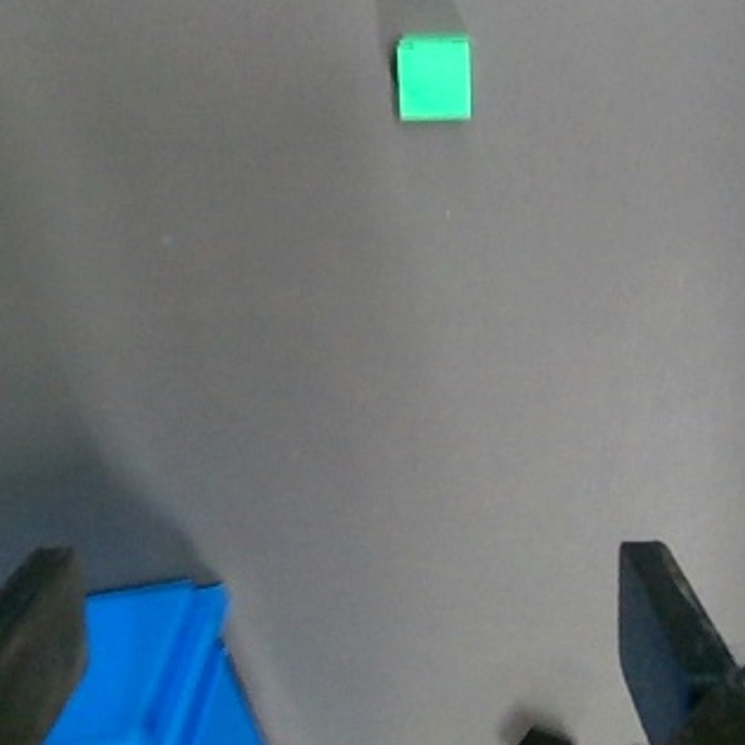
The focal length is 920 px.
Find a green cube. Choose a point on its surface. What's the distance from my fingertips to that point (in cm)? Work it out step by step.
Where the fingertips would meet: at (354, 605), depth ≈ 16.4 cm
Green cube: at (433, 65), depth ≈ 46.7 cm
Forward = object depth - fingertip depth = 46.7 - 16.4 = 30.3 cm
Right of the fingertips ≈ 2.2 cm
Down from the fingertips ≈ -16.1 cm
Straight-line distance = √(forward² + right² + down²) = √(30.3² + 2.2² + (-16.1)²) = 34.4 cm
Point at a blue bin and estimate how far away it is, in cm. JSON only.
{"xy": [154, 734], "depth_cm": 50.4}
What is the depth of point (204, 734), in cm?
56.3
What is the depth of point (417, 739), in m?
0.654
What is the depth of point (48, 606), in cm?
13.7
